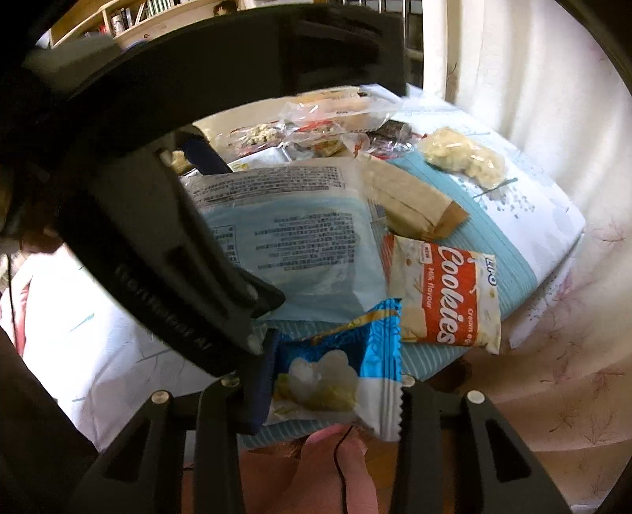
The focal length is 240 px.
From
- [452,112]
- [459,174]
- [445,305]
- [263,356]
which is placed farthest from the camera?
[452,112]

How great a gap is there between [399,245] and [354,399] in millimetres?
94

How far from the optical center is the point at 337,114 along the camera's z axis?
0.178 m

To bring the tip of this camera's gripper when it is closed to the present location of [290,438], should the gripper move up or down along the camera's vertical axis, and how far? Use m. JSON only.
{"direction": "down", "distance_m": 0.047}

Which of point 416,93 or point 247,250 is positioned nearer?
point 247,250

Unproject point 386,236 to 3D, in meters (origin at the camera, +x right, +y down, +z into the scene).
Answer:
(0.042, -0.022, 0.141)

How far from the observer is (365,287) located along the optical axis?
0.126 m

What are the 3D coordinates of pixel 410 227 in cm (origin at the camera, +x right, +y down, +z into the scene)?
(6.1, -2.9, 14.8)

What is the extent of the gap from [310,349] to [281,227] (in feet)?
0.221

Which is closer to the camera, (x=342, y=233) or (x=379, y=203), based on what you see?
(x=342, y=233)

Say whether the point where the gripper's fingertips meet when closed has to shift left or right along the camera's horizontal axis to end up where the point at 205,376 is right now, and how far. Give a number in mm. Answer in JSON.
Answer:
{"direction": "left", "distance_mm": 68}

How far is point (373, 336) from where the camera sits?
0.273 ft

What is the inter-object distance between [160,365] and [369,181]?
0.644ft

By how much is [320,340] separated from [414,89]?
51.6cm

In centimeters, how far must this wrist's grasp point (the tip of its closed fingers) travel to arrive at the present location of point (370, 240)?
6.1

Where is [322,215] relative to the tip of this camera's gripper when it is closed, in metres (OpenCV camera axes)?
(0.002, -0.068, 0.001)

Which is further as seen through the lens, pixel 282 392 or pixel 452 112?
pixel 452 112

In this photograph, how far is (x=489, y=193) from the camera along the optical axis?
0.180 metres

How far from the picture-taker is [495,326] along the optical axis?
10.7 cm

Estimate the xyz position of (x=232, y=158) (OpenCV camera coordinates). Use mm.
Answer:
(-87, -116, 217)

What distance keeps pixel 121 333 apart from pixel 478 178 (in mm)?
331

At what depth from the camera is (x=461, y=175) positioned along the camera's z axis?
19.5cm

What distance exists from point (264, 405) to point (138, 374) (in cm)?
12.1

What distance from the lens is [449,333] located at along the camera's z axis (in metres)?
0.110

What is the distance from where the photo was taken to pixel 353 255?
0.127 m

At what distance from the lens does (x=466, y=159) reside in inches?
6.68

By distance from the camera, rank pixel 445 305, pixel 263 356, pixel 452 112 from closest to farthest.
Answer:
pixel 263 356, pixel 445 305, pixel 452 112
